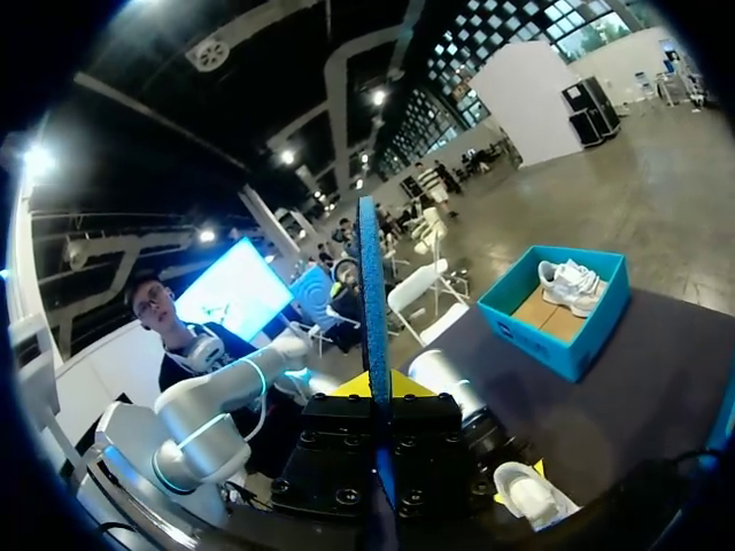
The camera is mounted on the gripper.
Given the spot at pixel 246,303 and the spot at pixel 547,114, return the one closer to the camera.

The spot at pixel 246,303

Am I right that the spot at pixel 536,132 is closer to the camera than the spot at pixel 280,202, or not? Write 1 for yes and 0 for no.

1

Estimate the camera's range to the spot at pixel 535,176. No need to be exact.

4.0 meters

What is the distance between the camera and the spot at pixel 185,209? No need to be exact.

4.4 meters

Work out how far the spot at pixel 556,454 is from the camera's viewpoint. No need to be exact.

0.3 meters

